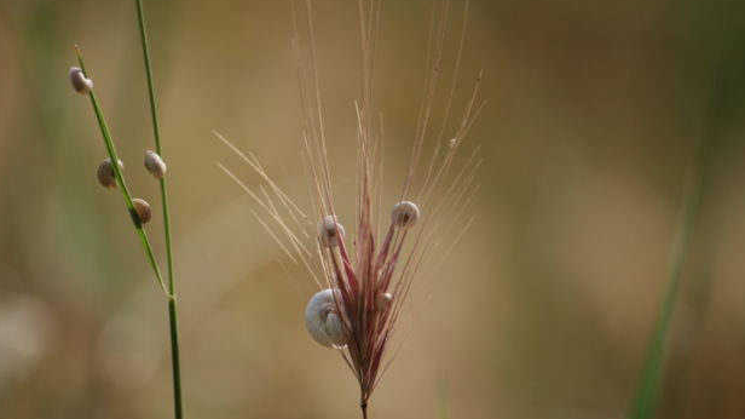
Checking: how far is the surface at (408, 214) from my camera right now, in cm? 28.0 centimetres.
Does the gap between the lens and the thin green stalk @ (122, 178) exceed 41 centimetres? No.
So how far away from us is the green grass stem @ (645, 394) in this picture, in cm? 32.6 centimetres.
